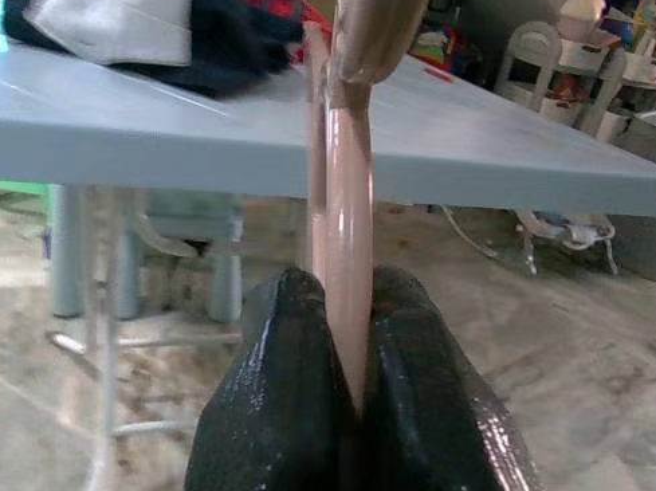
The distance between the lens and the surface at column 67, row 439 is 37.7 inches.
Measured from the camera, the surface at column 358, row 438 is 2.7 inches away.
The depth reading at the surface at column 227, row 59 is 18.6 inches.
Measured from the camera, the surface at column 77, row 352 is 45.1 inches away.
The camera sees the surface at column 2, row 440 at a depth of 36.6 inches.
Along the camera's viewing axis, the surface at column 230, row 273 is 50.9 inches out.
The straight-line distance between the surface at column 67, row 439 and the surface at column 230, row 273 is 19.8 inches.
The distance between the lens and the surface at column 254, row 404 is 2.4 inches.
